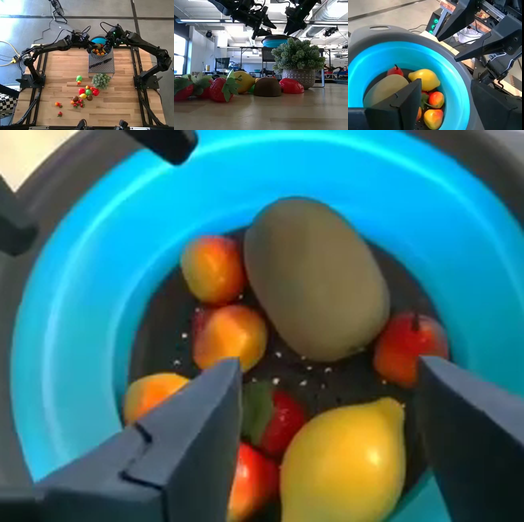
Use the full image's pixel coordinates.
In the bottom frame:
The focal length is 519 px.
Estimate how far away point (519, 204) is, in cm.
17.8
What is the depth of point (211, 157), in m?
0.207
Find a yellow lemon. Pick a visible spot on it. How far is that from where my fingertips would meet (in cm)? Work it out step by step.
Where the fingertips would meet: at (338, 373), depth ≈ 10.9 cm
Yellow lemon: at (344, 462), depth ≈ 17.6 cm
Forward = object depth - fingertip depth = 17.6 - 10.9 = 6.7 cm
Right of the fingertips ≈ 0.9 cm
Down from the fingertips ≈ 4.2 cm
Straight-line distance = √(forward² + right² + down²) = √(6.7² + 0.9² + 4.2²) = 8.0 cm
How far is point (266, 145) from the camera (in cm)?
20.9
